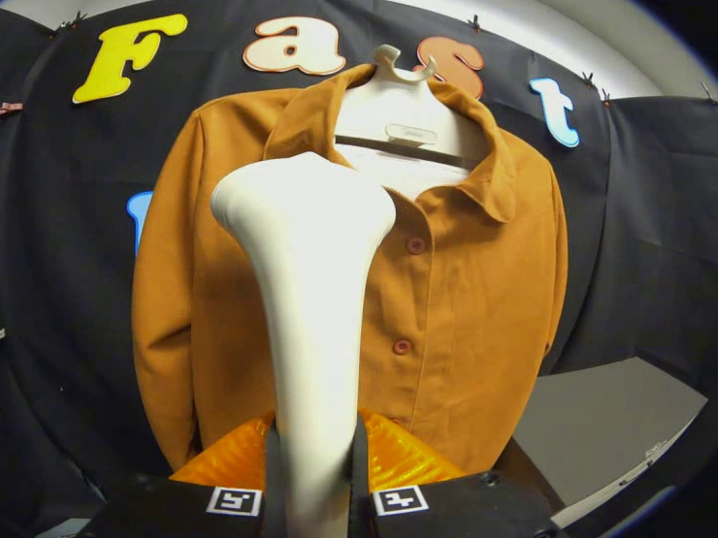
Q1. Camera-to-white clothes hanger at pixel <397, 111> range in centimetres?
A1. 25.6 cm

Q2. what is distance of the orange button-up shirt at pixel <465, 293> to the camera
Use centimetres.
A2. 26.9 cm

